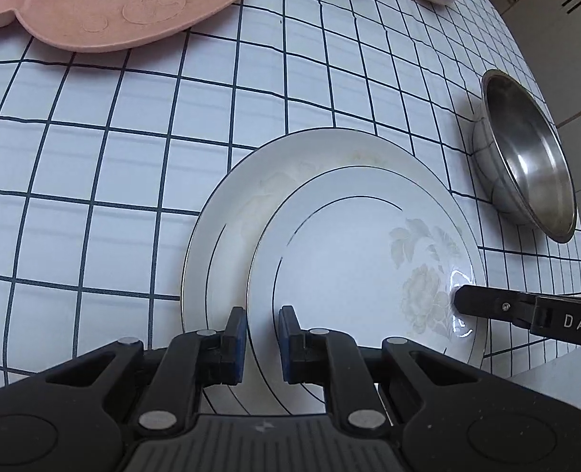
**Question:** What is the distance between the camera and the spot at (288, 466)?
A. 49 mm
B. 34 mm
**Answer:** A.

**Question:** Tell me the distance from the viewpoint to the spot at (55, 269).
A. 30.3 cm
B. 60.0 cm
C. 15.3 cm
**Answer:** C.

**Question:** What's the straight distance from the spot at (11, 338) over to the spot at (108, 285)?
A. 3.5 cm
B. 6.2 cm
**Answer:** B.

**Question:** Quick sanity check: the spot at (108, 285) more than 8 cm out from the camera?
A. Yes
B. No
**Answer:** A.

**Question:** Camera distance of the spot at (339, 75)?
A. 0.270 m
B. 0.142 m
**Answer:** A.

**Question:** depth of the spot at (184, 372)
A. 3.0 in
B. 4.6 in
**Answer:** A.

